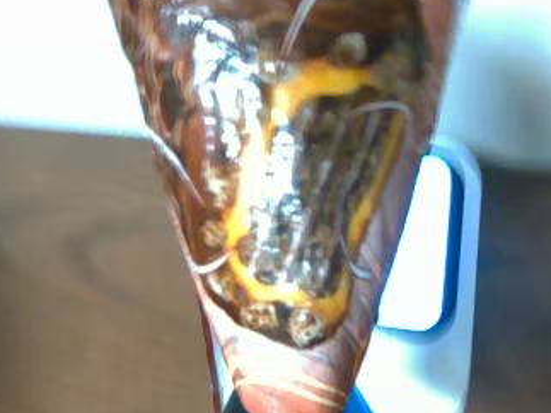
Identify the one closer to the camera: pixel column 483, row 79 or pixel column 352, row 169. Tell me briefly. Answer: Pixel column 352, row 169, by the look of it.
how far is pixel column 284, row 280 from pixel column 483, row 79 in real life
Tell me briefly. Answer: About 27.5 cm apart.
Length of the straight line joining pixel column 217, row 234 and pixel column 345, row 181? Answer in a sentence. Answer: The distance is about 1.6 cm.
